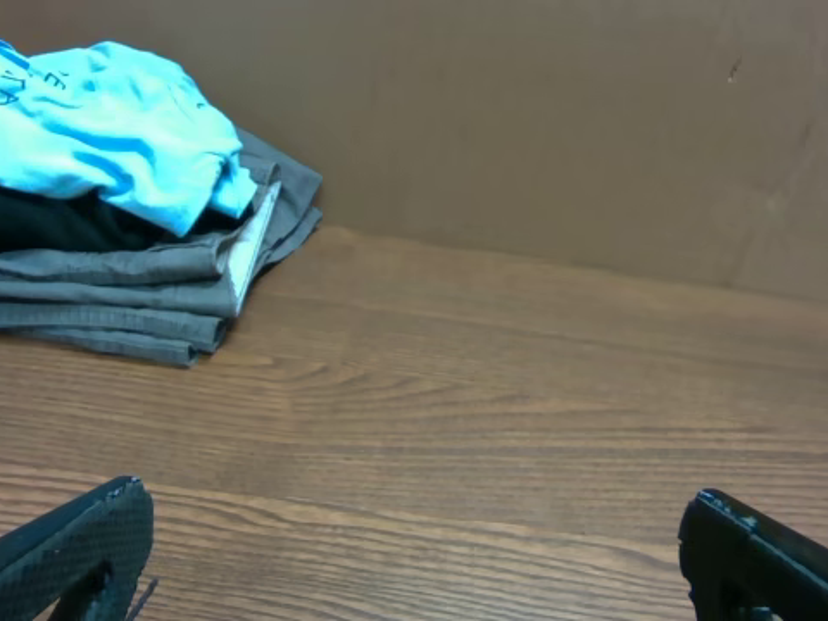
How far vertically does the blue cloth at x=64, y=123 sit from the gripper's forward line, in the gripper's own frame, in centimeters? 2.2 centimetres up.
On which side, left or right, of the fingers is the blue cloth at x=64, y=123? Left.
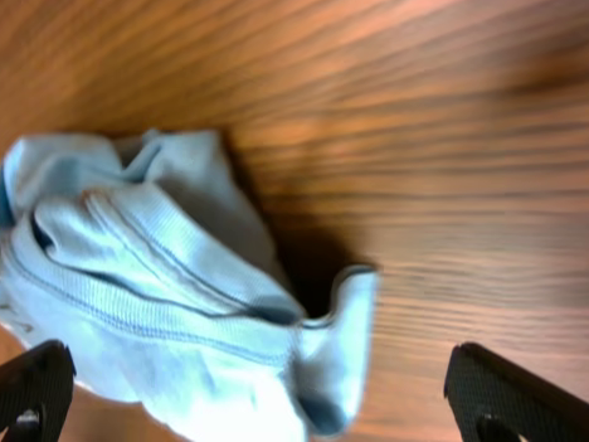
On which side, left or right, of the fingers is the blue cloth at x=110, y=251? Left.
